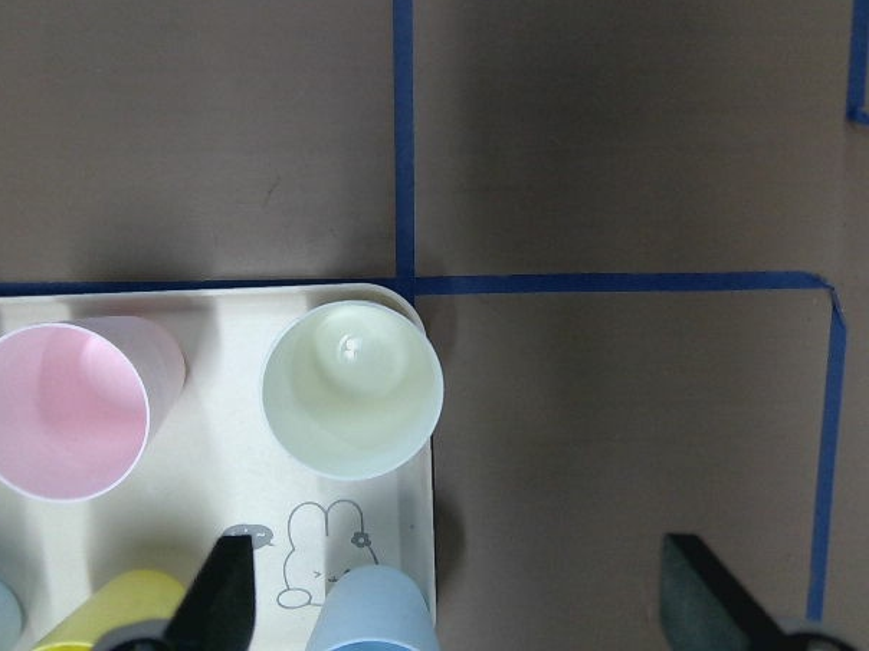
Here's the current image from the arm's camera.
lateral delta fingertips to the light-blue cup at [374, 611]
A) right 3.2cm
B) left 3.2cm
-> B) left 3.2cm
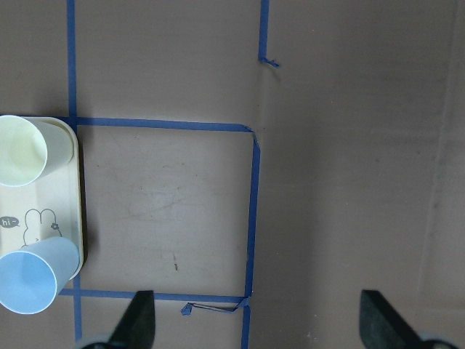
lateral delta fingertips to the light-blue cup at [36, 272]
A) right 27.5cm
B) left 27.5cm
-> B) left 27.5cm
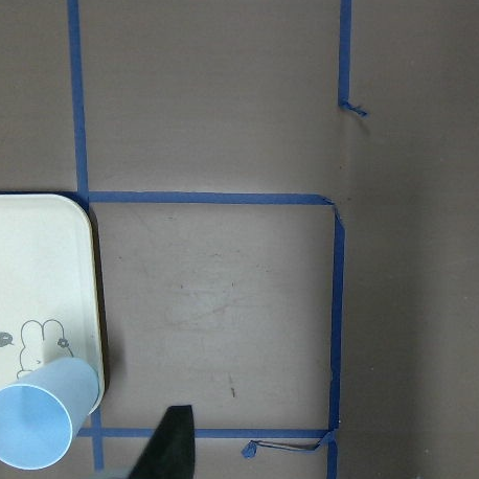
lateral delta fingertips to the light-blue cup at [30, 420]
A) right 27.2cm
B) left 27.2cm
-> B) left 27.2cm
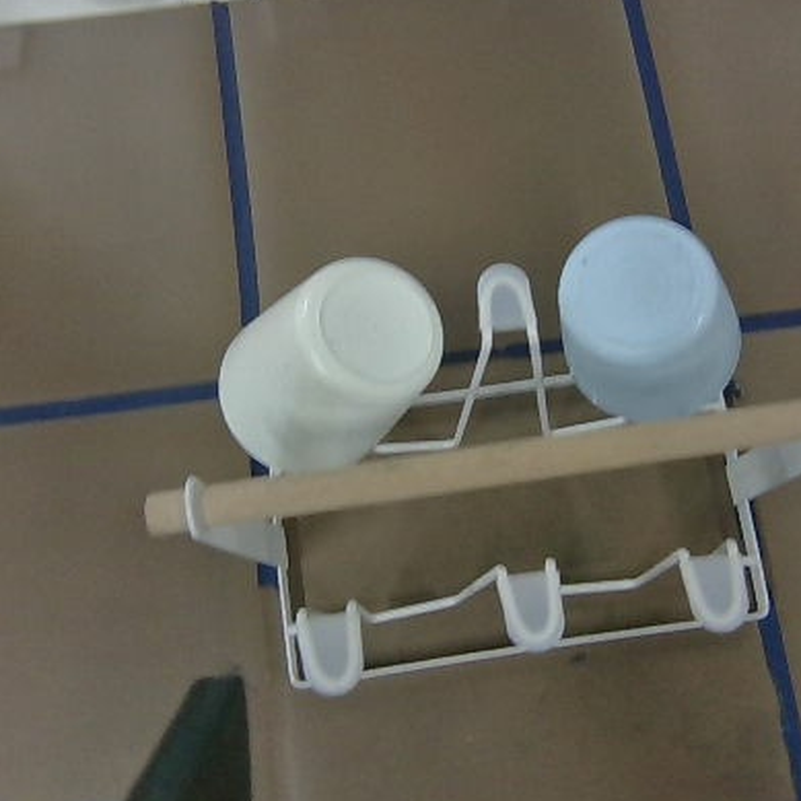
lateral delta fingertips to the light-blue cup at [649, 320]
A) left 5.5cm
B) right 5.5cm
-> B) right 5.5cm
